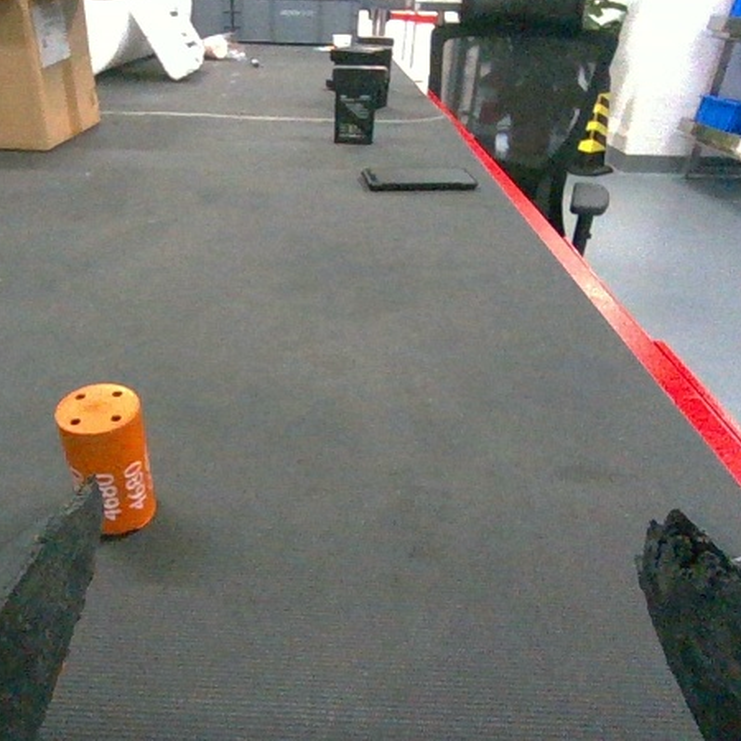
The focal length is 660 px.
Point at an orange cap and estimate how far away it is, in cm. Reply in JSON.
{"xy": [107, 458], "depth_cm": 34.9}
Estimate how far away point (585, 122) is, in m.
1.757
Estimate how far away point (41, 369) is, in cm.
53.7
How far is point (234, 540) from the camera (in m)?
0.382
